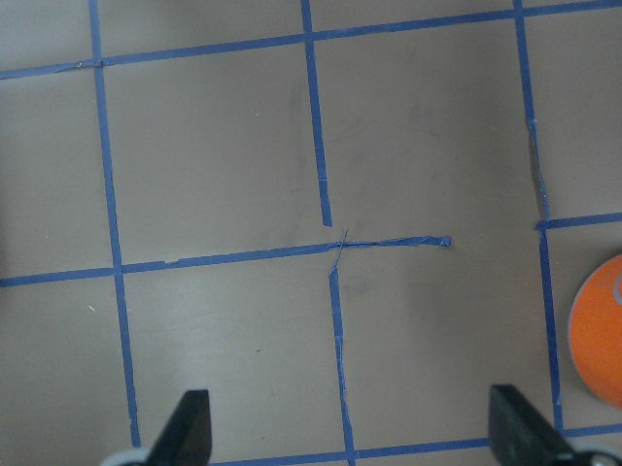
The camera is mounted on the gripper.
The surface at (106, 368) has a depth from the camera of 519 millimeters.
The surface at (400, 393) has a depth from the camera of 509 millimeters.
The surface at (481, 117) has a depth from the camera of 507 millimeters.
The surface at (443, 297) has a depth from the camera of 508 millimeters.
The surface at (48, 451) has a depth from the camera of 521 millimeters.
